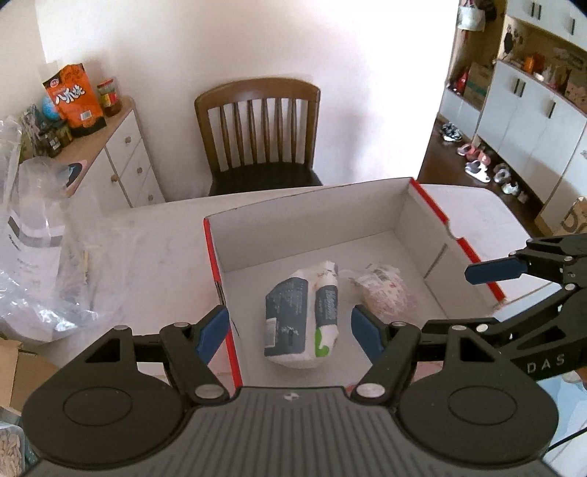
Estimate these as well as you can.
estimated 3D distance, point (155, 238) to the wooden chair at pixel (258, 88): 72 centimetres
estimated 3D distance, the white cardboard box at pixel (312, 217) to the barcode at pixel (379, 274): 11 centimetres
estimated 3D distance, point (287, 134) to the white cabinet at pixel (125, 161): 62 centimetres
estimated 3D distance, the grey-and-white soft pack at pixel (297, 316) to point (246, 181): 84 centimetres
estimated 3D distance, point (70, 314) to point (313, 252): 37 centimetres
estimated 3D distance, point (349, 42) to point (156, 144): 86 centimetres
